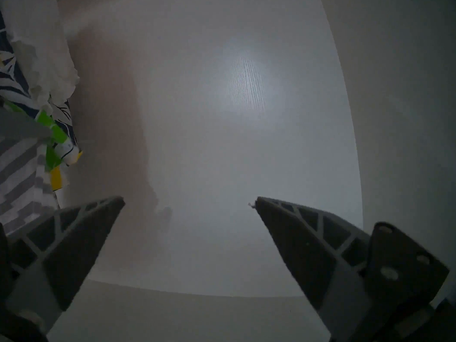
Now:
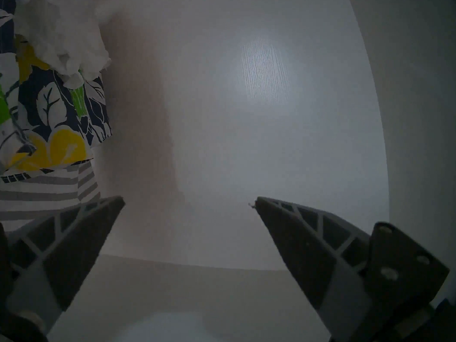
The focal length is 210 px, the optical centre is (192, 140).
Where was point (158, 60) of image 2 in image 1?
[131, 79]
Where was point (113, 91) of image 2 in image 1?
[85, 109]
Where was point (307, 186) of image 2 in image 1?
hidden
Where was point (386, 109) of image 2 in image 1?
[362, 138]
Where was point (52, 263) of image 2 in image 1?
on the gripper
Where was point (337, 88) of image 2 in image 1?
[312, 115]
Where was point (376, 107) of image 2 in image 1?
[352, 135]
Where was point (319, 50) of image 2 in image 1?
[295, 75]
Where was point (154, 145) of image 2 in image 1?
[126, 167]
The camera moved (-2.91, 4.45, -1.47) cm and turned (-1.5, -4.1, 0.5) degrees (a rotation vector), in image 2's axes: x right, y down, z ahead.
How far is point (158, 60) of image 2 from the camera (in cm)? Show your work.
Same point in image 1: (131, 79)
Lens distortion: small
Corrected for the turn = (131, 79) rotated by (1.5, 4.1, -0.5) degrees = (146, 75)
Parallax in y = 75 - 60 = 15 px
Pixels from centre = 75 - 140 = -65 px
Depth = (focal length · move down - pixels from centre · move ahead) / parallax = (210 · 4.45 - (-65) · (-1.47)) / 15 = (934.5 - 95.55) / 15 = 838.95 / 15 = 55.9 cm
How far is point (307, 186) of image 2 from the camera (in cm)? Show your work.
Same point in image 1: hidden, so can't triangulate
Estimated depth ≈ 42.9 cm
